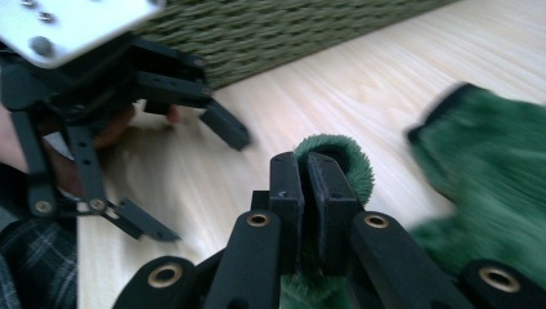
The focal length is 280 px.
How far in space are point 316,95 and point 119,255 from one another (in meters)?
0.193

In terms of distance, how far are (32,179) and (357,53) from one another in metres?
0.273

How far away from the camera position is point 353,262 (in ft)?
0.235

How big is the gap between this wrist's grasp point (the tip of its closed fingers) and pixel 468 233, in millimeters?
87

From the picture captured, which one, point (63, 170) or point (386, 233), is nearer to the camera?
point (386, 233)

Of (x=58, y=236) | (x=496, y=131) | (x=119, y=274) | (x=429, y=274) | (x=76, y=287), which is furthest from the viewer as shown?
(x=58, y=236)

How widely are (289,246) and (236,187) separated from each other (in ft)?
0.413

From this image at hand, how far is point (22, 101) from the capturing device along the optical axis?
138 millimetres

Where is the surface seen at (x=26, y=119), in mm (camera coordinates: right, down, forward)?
(-123, -18, 138)

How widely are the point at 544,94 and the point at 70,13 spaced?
306mm

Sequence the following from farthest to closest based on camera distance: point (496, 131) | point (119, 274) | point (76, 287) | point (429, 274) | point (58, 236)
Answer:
point (58, 236) > point (76, 287) > point (119, 274) > point (496, 131) > point (429, 274)

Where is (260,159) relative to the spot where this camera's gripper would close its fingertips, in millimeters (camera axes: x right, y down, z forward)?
(-17, -5, 100)

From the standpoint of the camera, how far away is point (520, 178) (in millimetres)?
129

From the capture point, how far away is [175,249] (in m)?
0.177

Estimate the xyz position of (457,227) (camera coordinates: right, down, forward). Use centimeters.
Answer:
(9.0, 3.5, 13.5)

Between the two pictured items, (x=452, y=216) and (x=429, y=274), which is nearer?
(x=429, y=274)

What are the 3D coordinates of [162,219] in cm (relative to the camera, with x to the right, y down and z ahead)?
(-7.5, 4.4, 19.1)

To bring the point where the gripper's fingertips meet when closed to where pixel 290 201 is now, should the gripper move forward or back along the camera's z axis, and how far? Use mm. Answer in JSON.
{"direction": "back", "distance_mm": 37}

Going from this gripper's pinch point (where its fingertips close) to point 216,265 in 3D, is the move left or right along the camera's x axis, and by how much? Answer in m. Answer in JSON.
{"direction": "left", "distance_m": 0.022}

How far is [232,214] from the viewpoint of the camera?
186 millimetres

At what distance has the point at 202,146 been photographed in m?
0.229

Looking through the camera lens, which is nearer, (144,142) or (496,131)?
(496,131)

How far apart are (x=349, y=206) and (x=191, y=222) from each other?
138 millimetres

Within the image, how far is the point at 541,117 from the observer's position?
0.140 metres

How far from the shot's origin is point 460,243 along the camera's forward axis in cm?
12.3

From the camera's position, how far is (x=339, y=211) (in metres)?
0.075

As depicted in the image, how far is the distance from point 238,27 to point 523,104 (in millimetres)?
202
